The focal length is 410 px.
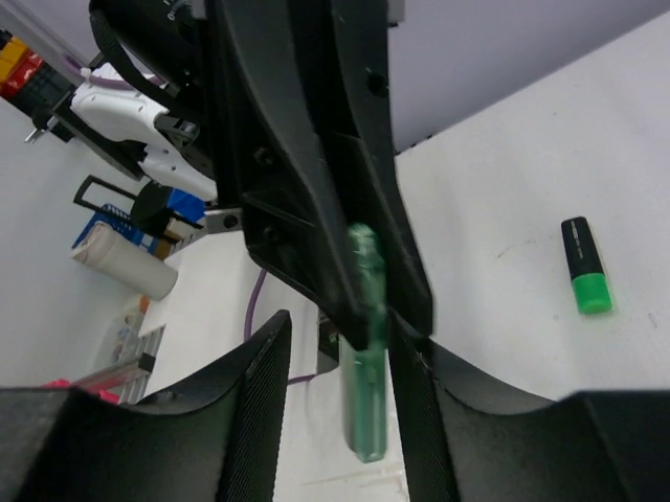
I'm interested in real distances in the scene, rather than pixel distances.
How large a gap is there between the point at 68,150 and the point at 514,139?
2.81 metres

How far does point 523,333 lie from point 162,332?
673 mm

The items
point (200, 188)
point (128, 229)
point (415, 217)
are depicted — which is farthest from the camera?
point (128, 229)

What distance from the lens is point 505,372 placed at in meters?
0.39

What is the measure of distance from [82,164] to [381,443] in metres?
3.01

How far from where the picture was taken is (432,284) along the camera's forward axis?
48.9cm

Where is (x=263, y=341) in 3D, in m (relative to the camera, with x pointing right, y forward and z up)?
(-0.021, 0.107, -0.022)

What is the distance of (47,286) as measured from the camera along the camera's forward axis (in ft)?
7.15

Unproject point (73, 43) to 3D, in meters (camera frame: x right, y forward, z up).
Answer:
(-0.381, 0.576, 0.303)

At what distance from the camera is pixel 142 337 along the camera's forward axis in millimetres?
841

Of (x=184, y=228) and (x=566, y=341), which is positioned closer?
(x=566, y=341)

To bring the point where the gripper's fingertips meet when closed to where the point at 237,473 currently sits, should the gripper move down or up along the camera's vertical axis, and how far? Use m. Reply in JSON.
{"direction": "down", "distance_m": 0.020}

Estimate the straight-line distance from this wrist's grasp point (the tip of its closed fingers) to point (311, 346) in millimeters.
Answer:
415

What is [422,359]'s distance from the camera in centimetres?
9.2

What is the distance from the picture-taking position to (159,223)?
1.87 metres

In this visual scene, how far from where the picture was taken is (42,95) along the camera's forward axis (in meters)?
2.42

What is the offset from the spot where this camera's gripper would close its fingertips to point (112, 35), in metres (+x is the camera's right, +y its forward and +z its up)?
(-0.103, 0.034, 0.118)

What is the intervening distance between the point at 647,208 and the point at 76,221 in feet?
9.09

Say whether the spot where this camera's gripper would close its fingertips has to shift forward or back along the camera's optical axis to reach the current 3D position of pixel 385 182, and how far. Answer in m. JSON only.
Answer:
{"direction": "back", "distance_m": 0.029}

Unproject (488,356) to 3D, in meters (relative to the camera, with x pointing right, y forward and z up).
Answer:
(0.143, 0.403, -0.097)

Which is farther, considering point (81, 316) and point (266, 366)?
point (81, 316)

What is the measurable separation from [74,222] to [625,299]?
276.1 centimetres

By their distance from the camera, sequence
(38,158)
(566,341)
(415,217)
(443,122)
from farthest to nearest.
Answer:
(38,158)
(443,122)
(415,217)
(566,341)

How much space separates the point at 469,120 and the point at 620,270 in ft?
1.08

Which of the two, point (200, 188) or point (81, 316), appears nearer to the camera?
point (200, 188)

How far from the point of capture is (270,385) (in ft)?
0.34

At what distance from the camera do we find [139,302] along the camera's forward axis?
2387 mm
